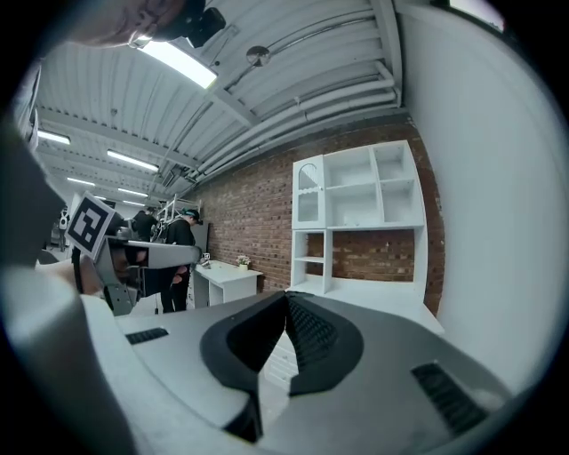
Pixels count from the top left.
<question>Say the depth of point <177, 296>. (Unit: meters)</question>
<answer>It's roughly 1.284 m from the lens.</answer>
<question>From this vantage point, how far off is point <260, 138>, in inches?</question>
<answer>I'd say 64.5 in.</answer>
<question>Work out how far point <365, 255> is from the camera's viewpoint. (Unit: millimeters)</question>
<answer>Its depth is about 1100 mm.</answer>
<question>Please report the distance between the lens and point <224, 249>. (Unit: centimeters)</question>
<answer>220.5 cm from the camera.</answer>
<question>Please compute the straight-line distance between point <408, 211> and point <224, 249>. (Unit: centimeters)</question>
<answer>That's roughly 251.7 cm.</answer>
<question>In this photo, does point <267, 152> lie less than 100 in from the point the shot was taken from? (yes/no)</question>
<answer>Yes</answer>
